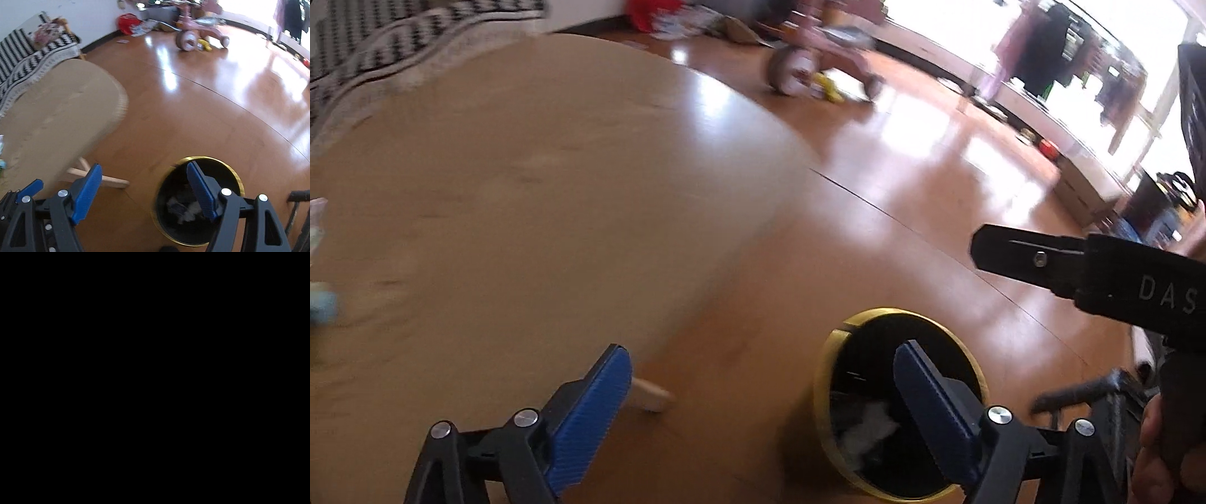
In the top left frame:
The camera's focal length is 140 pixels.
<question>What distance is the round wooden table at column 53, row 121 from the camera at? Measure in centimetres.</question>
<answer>Depth: 25.4 centimetres.</answer>
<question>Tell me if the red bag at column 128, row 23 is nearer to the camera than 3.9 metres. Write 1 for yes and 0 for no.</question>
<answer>1</answer>
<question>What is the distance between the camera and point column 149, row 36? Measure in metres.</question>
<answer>Roughly 1.611 metres from the viewpoint.</answer>
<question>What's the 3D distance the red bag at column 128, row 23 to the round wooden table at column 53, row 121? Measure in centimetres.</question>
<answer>It's about 207.1 centimetres.</answer>
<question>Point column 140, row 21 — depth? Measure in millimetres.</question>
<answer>Approximately 1713 millimetres.</answer>
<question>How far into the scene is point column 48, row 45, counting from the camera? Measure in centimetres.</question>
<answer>73.7 centimetres.</answer>
